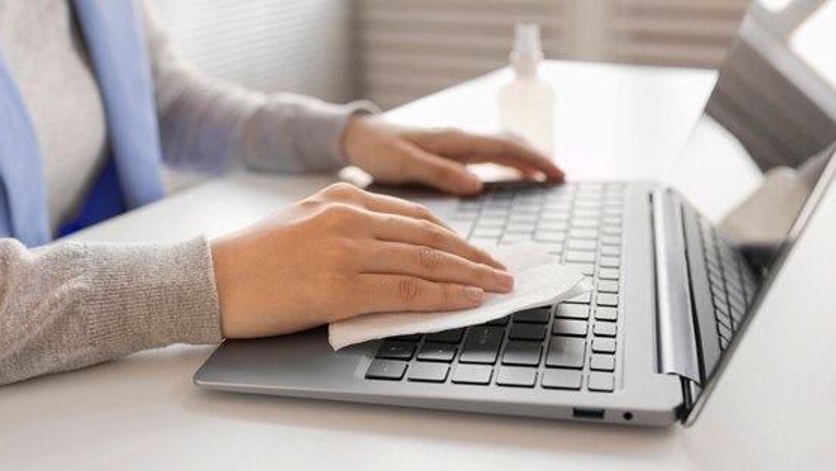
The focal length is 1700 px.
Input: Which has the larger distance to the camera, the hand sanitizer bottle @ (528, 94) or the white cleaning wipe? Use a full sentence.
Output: Given the hand sanitizer bottle @ (528, 94) and the white cleaning wipe, the farther one from the lens is the hand sanitizer bottle.
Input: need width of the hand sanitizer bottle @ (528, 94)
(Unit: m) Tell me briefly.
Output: In reality, the hand sanitizer bottle @ (528, 94) is 0.05 meters wide.
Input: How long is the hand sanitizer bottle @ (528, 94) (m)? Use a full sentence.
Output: The actual length of the hand sanitizer bottle @ (528, 94) is close to 0.11 meters.
